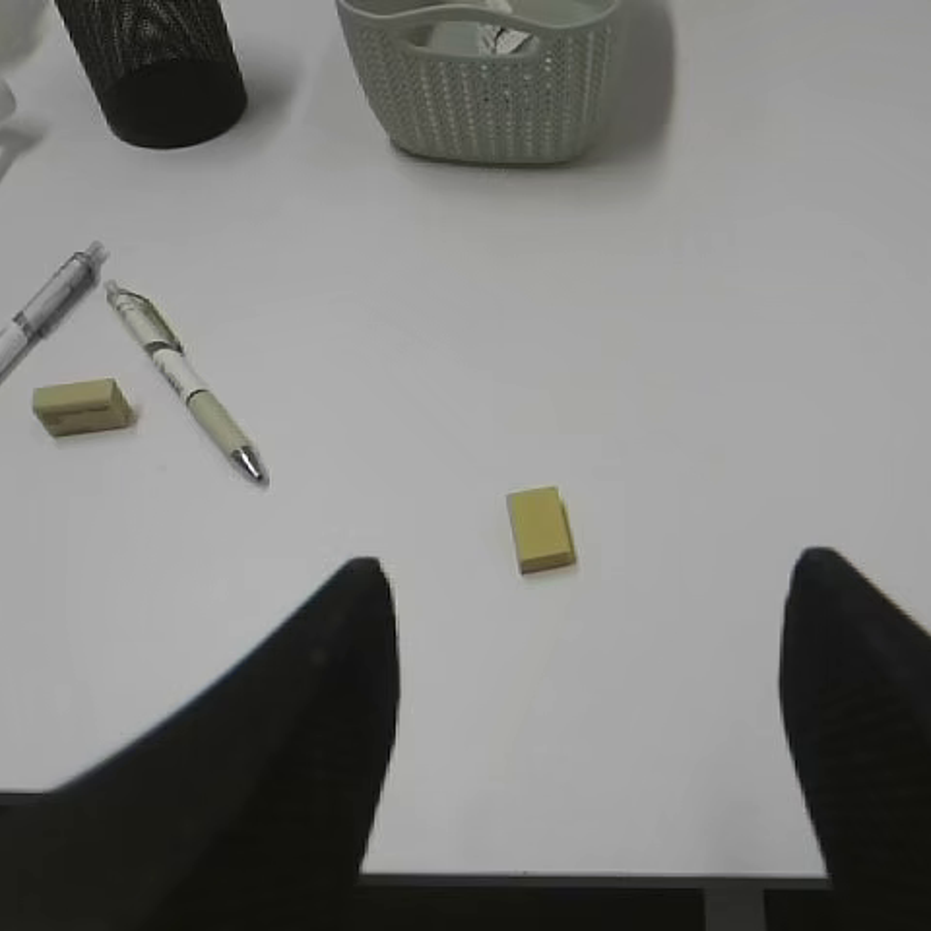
Operator: On which side of the silver pen at (146, 324) do the gripper's jaws appear in the photo, left or right?
Robot: right
Operator: Is the yellow eraser at (538, 514) sitting left or right of the silver pen at (146, 324) in the photo?
Robot: right
Operator: The silver pen at (146, 324): which way does the basket at (449, 101) have to move to get there, right or left?
Robot: left
